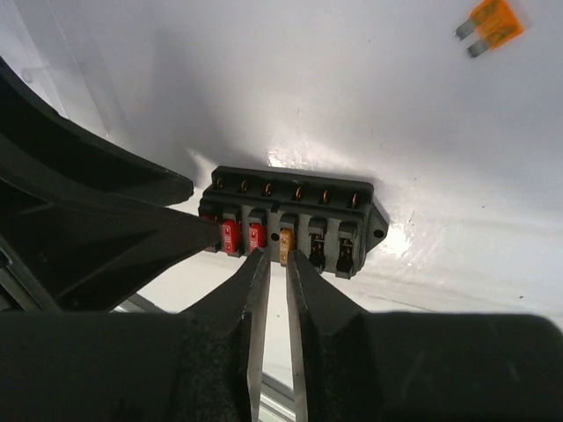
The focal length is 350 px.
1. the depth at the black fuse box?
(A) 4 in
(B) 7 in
B
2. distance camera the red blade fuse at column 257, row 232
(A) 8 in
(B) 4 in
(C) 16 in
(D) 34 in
A
